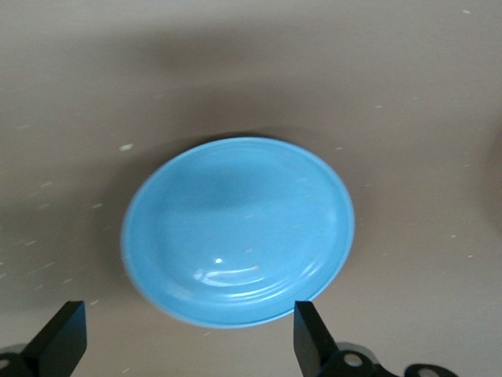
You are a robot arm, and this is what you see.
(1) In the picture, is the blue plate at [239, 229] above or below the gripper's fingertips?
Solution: above
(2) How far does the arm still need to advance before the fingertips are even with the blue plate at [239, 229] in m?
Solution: 0.159
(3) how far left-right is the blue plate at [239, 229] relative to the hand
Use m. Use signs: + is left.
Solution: -0.033
